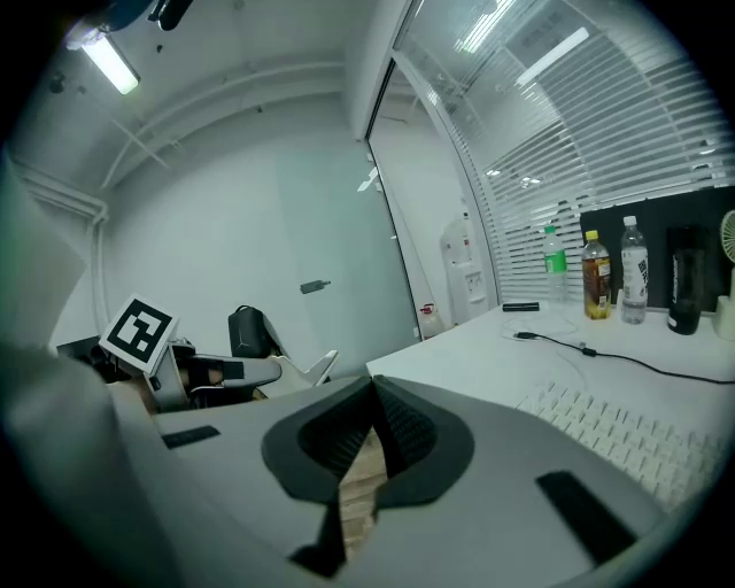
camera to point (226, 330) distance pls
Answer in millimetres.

1363 millimetres.

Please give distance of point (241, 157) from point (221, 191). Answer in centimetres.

44 centimetres.

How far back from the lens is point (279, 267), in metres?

1.51 metres.

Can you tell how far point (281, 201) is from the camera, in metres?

1.24 metres.

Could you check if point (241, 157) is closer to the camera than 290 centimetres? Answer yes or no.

Yes.

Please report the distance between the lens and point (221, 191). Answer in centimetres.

130 centimetres.

